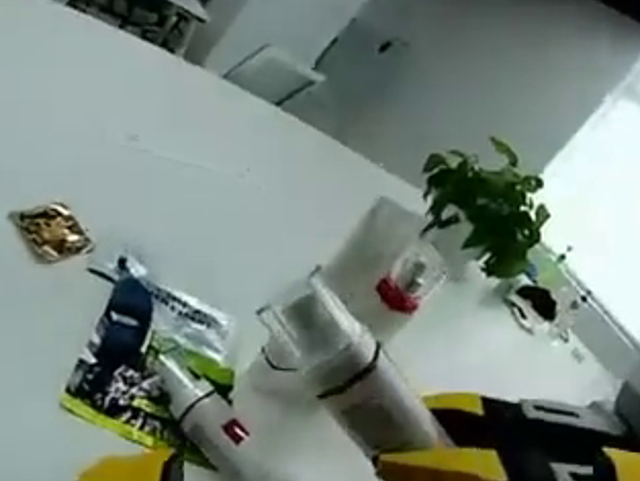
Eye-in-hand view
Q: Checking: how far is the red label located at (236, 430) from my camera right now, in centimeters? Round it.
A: 26
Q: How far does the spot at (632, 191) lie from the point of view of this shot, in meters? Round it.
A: 2.04
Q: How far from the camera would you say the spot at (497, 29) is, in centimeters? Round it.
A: 280
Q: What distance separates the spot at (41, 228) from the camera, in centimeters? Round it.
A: 31
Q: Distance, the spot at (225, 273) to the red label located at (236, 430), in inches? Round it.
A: 9
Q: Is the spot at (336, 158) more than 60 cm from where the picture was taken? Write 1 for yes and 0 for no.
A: 1
